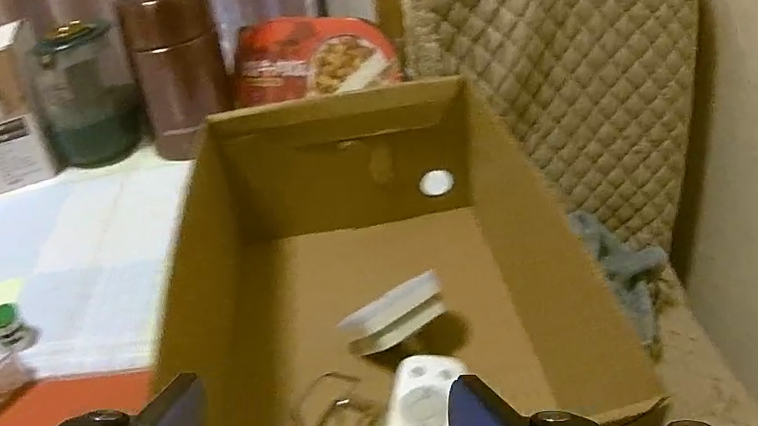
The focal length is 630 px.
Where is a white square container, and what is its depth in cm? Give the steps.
Pixel: (396, 319)
Edge pixels: (349, 346), (440, 290)
Span in the image = sqrt((440 - 349)**2 + (346 - 290)**2) = 107 px
Physical span ~ 7.3 cm
Depth = focal length * physical span / span in the image = 630 * 7.3 / 107 = 43.0 cm
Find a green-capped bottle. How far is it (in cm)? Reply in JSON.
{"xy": [4, 319], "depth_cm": 47.9}
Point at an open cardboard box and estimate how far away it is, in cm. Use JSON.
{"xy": [539, 244], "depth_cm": 36.7}
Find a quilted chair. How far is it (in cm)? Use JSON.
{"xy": [564, 35], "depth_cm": 72.9}
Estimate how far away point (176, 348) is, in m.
0.314
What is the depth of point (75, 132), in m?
0.702
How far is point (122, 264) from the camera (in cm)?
56.8
